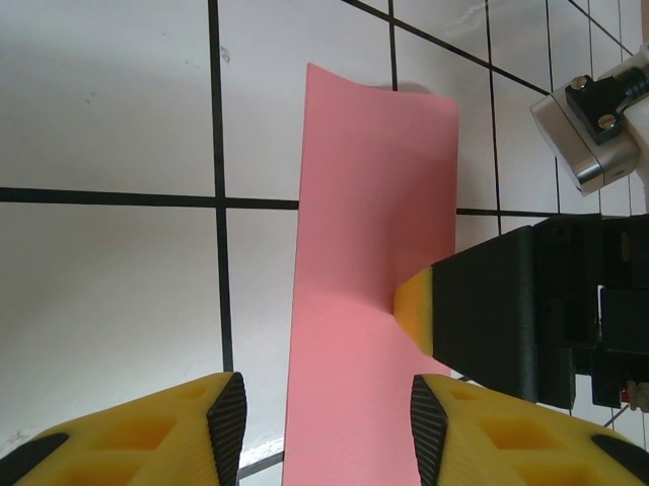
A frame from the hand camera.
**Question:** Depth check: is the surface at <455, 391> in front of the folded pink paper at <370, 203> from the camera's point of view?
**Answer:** Yes

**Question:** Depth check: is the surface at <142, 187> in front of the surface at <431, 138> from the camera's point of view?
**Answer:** Yes

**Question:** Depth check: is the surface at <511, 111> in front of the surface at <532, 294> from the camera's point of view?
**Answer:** No

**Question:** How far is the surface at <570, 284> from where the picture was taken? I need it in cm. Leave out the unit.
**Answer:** 13.3

